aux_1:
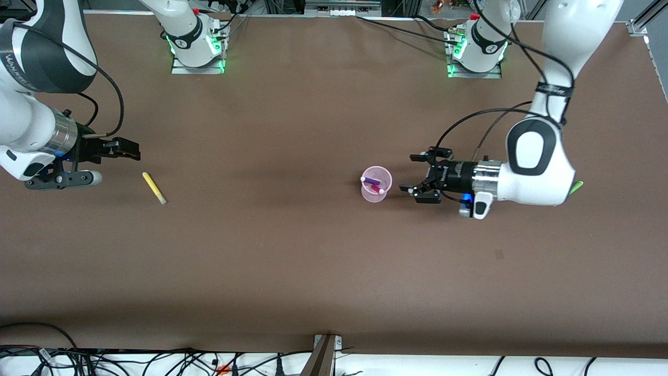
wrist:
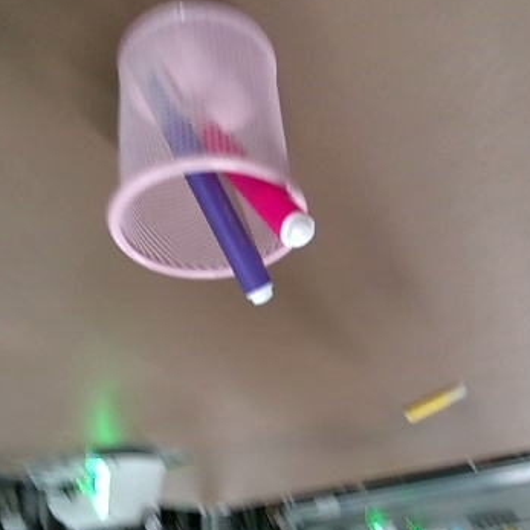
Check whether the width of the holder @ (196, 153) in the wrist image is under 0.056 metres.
No.
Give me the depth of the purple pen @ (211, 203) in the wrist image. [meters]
0.257 metres.
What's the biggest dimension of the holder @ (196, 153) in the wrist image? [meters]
0.131 metres.
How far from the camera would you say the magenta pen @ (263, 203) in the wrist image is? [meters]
0.252 metres.
